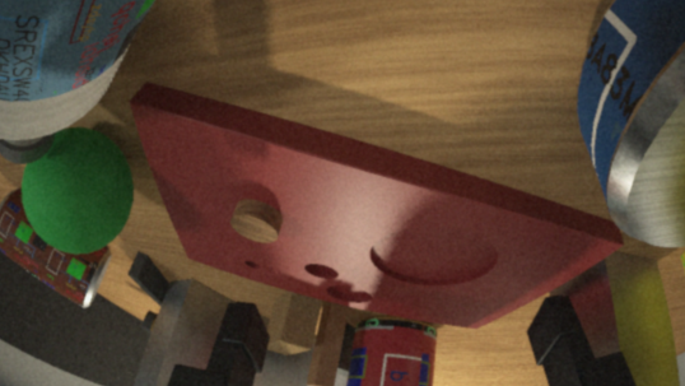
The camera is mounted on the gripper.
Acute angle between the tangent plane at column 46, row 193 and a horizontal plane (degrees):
56 deg
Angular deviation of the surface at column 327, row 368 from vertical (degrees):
0 deg
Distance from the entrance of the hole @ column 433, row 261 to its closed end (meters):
0.004m
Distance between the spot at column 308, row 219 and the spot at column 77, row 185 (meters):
0.094m
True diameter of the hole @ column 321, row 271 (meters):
0.018m
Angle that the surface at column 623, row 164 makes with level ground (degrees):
45 deg
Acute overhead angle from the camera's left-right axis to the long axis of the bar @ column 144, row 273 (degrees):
80 deg
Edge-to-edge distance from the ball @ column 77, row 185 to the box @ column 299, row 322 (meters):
0.114m
